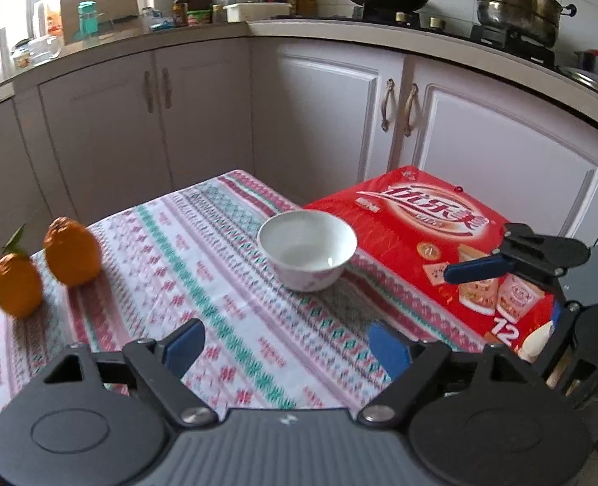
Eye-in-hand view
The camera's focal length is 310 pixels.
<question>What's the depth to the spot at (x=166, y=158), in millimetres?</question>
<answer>Approximately 1003mm.</answer>
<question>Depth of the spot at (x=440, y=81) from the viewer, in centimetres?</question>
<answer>Approximately 59.7cm.</answer>
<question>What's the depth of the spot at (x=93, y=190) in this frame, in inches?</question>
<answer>Approximately 33.6in.</answer>
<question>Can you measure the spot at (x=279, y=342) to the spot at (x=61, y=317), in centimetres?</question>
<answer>Approximately 27.0cm.</answer>
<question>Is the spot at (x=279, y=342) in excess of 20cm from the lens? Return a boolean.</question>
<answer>True</answer>
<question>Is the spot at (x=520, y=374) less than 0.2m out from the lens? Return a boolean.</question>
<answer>True</answer>
